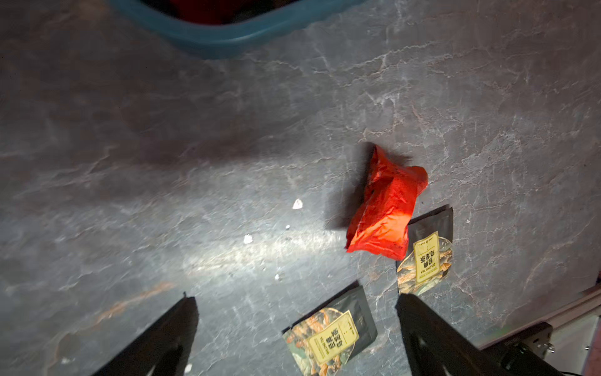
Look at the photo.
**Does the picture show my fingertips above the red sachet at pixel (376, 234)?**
No.

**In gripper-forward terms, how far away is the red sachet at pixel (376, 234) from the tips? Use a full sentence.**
In the gripper's forward direction, the gap from the tips to the red sachet at pixel (376, 234) measures 7.4 cm.

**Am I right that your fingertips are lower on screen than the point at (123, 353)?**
No.

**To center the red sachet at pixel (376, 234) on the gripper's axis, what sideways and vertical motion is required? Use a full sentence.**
Aligning the claw with the red sachet at pixel (376, 234) in the tool frame takes 6.3 cm right and 2.1 cm down.

